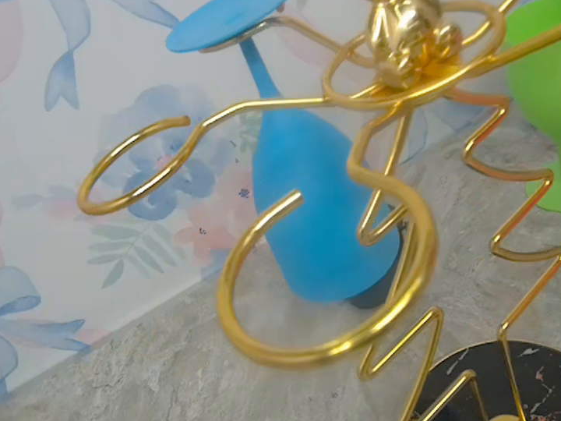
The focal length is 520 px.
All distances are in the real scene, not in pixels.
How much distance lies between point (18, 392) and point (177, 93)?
389 mm

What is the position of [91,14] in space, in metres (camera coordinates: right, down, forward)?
(-0.181, -0.176, 0.511)

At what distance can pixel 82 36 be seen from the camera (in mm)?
517

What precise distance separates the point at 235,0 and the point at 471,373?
28.1 cm

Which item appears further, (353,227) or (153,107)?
(153,107)

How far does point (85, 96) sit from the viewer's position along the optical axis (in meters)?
0.541

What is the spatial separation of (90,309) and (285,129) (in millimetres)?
451

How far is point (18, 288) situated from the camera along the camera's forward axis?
2.003 ft

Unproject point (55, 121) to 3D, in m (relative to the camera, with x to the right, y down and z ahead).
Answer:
(-0.228, -0.085, 0.544)

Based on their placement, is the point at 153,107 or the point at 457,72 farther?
the point at 153,107

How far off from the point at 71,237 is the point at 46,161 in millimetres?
87

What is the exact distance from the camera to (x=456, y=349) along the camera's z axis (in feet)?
1.418

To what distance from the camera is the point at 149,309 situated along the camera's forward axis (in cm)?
66.6

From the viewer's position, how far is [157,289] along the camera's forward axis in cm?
65.8

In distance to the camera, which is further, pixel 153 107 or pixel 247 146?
pixel 247 146

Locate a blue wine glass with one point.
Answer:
(308, 192)

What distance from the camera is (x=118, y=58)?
1.755ft

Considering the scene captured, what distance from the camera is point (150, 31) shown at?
1.743 ft
